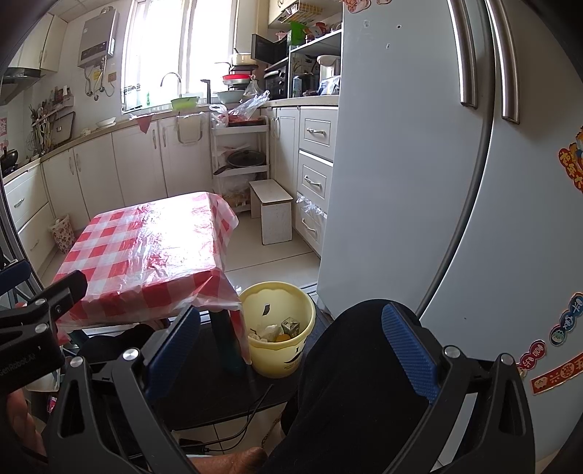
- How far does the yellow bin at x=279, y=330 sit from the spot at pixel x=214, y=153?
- 129.8cm
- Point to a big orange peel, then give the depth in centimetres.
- I can't find the big orange peel in this picture.
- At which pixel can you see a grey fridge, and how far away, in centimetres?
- x=418, y=164, 33.5cm
